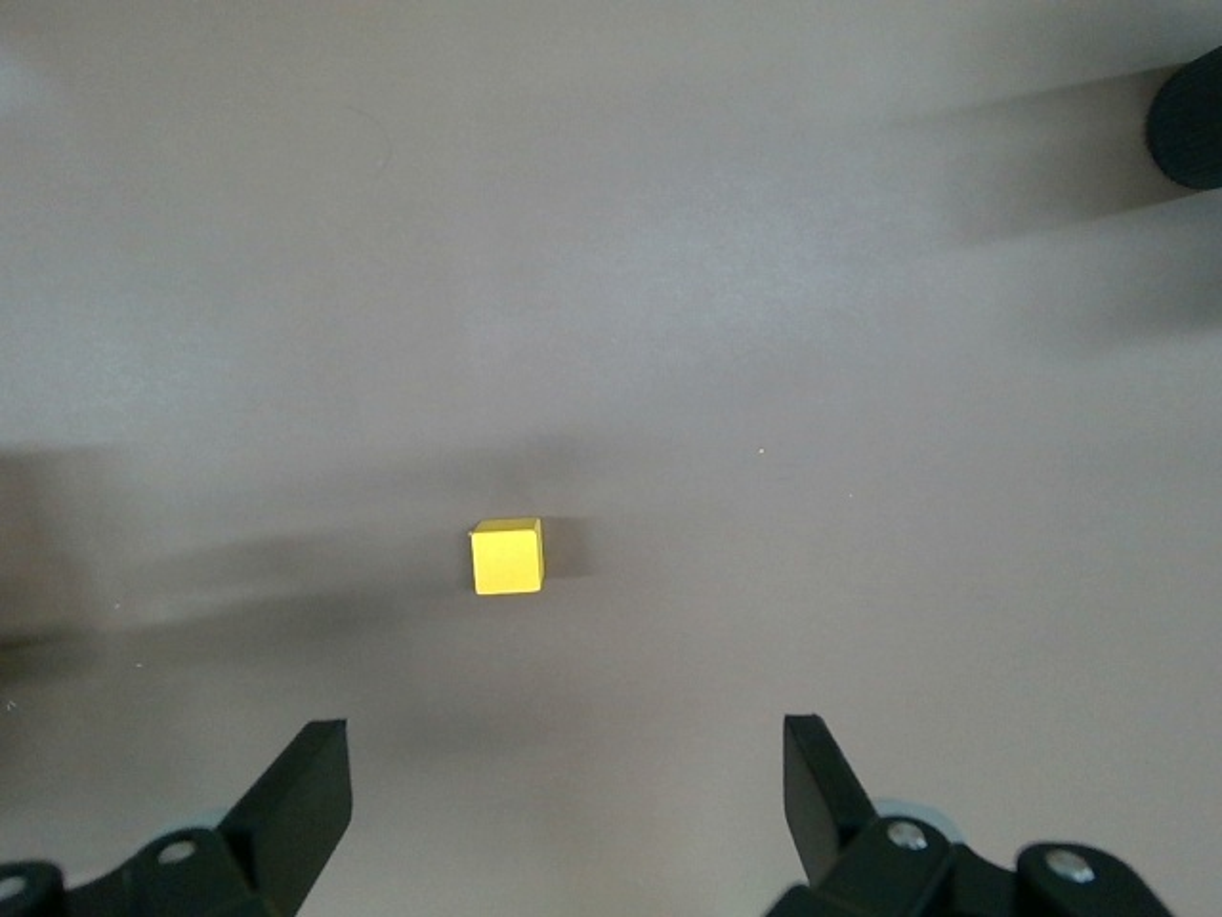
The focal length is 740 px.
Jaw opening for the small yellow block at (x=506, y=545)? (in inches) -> Around 2.1 inches
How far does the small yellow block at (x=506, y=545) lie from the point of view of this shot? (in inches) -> Around 22.0 inches
